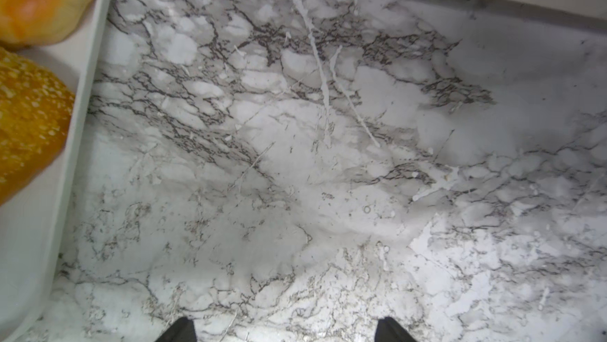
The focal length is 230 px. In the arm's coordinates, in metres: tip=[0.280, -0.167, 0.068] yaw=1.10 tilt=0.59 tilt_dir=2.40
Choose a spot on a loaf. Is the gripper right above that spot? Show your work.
Loaf: at (7, 103)
Where the gripper would land: (265, 286)
Error right in the image ≈ -0.126 m
Error up in the image ≈ 0.094 m
Image right, in the arm's axes = (cos(yaw), sin(yaw)) = (cos(1.10), sin(1.10)) = (0.454, 0.891)
Image up, in the arm's axes = (-sin(yaw), cos(yaw)) = (-0.891, 0.454)
Move = error right × image right + error up × image up = -0.126 × (0.454, 0.891) + 0.094 × (-0.891, 0.454) = (-0.141, -0.070) m
Goal = tip + move = (0.280, -0.167) + (-0.141, -0.070) = (0.139, -0.237) m
Distance to move = √((-0.141)² + (-0.070)²) = 0.157 m
Lined up (within 0.02 m)? 0.157 ≥ 0.02, so no
